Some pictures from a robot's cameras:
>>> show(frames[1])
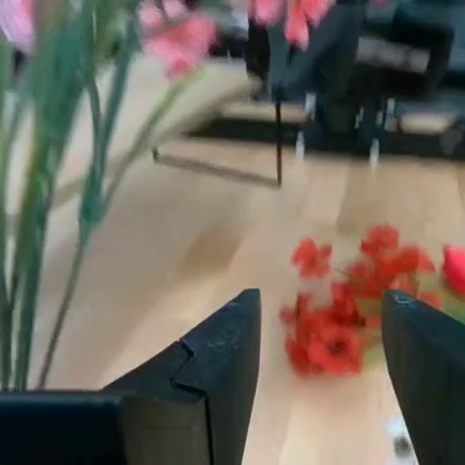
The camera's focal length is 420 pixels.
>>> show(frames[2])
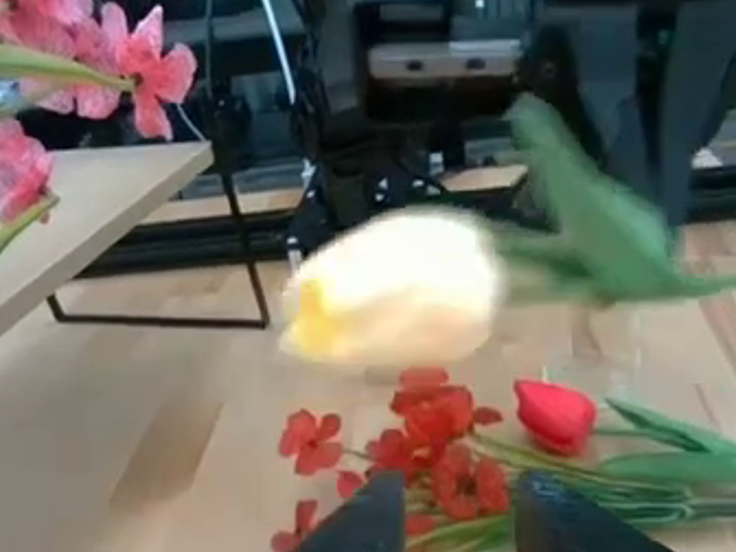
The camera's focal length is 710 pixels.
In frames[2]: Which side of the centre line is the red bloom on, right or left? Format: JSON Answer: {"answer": "right"}
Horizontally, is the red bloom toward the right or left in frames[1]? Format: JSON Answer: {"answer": "right"}
